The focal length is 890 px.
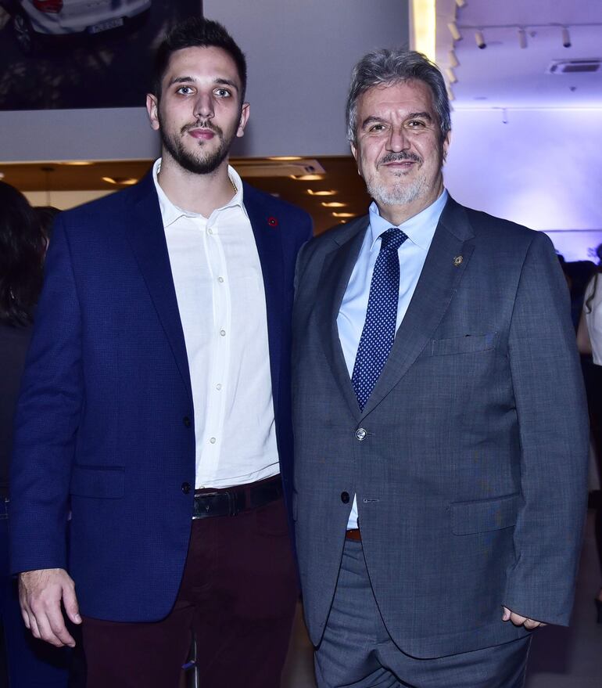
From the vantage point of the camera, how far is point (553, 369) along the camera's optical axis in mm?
1986

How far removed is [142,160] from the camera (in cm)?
590

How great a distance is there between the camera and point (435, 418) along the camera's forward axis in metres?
2.03

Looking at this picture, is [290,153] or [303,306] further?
[290,153]

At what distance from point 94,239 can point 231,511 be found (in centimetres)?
75

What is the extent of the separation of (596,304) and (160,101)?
310 centimetres

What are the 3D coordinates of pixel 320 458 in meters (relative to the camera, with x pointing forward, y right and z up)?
(2.15, 0.05, -0.28)

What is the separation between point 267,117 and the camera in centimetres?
566

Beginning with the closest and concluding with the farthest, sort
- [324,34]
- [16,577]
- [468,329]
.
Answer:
[468,329], [16,577], [324,34]

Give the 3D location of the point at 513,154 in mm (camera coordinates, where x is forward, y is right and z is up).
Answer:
(13289, 3169, 2825)

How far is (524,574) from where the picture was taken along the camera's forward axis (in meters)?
2.01

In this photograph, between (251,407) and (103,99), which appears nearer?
(251,407)

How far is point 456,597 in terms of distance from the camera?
2.07 metres

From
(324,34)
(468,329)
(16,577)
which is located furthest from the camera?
(324,34)

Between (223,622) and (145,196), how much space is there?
3.68ft

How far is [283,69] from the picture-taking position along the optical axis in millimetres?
5637

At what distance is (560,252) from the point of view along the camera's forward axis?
502 inches

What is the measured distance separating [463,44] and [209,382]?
28.8 ft

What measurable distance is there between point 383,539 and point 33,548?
81 centimetres

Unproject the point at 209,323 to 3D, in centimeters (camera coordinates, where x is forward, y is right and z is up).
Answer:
(223, -23, 5)

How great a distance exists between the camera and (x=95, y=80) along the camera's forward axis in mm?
5879

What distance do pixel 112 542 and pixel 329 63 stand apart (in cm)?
415

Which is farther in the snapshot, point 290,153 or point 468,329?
point 290,153
